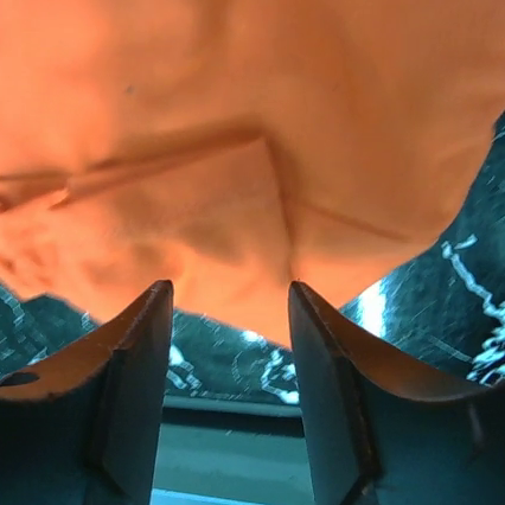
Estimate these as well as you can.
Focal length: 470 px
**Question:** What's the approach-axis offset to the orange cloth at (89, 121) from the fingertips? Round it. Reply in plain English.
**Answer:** The orange cloth: 0.04 metres.

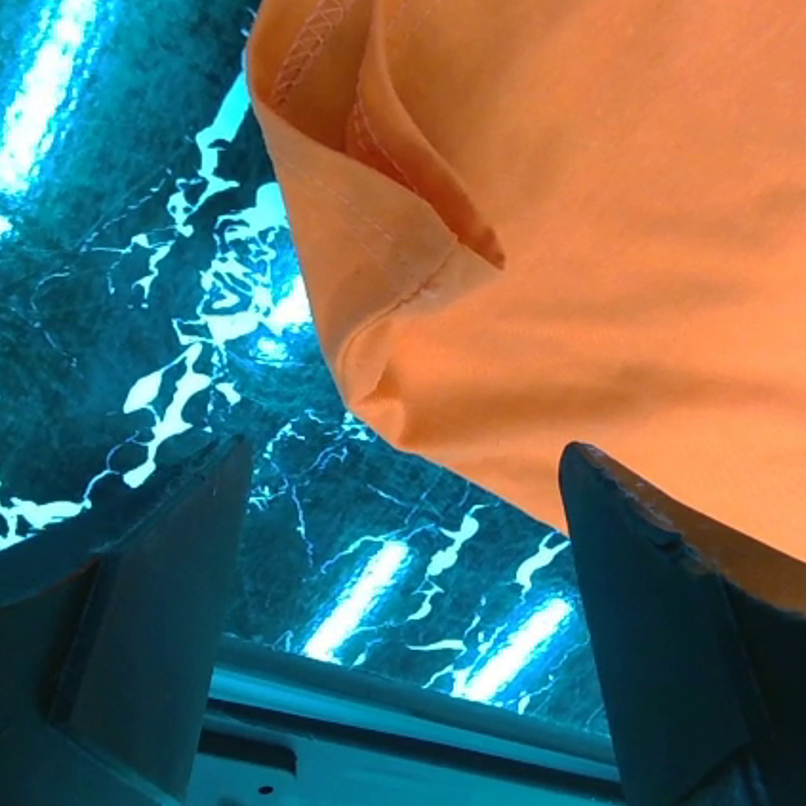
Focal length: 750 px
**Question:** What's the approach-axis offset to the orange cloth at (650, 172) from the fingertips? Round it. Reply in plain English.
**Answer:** The orange cloth: 0.08 metres.

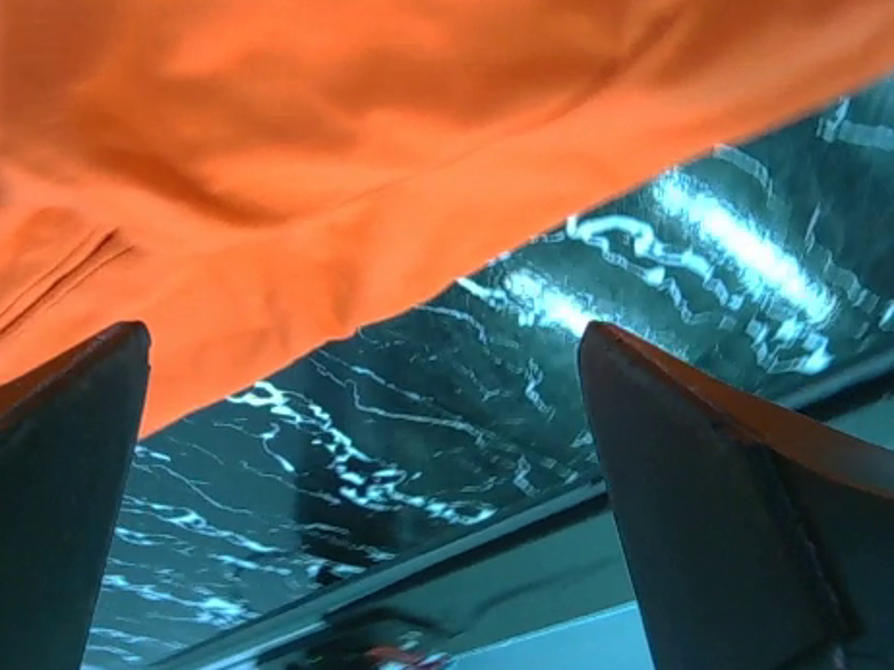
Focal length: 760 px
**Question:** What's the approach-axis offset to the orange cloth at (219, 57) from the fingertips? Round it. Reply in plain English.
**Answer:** The orange cloth: 0.10 metres.

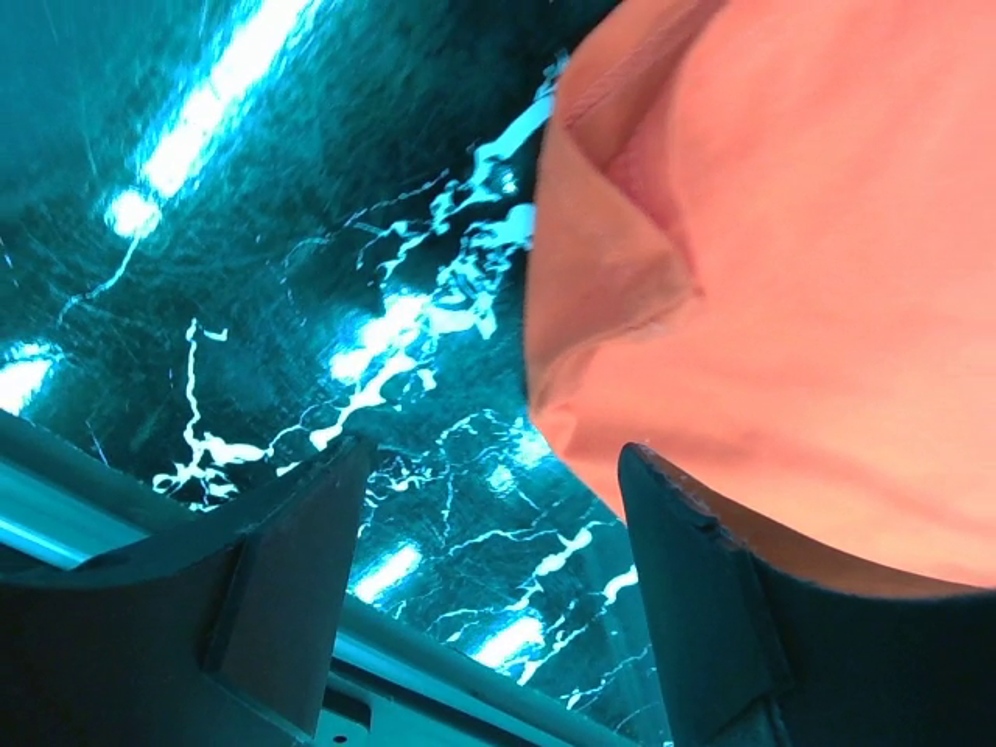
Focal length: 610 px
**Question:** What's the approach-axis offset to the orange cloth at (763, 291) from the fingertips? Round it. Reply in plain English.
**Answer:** The orange cloth: 0.06 metres.

